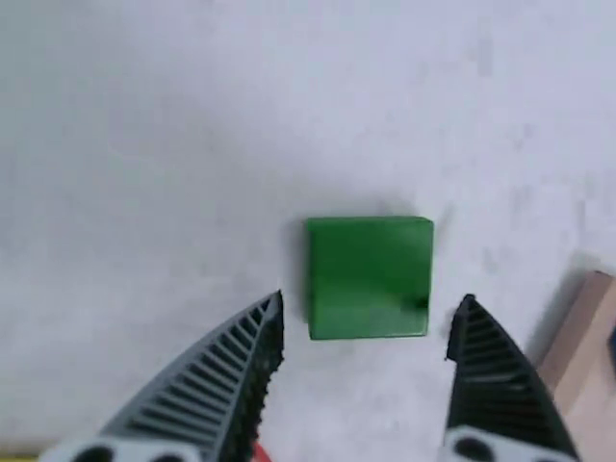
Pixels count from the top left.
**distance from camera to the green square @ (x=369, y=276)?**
About 5 inches.

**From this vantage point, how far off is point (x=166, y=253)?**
About 5 inches.

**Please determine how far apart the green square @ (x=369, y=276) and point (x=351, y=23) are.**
About 3 inches.

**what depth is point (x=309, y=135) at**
About 5 inches.

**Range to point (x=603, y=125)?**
About 5 inches.

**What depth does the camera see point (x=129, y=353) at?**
About 5 inches.

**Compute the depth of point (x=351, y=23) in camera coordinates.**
About 5 inches.

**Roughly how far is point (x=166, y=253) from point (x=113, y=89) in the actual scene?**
About 2 inches.

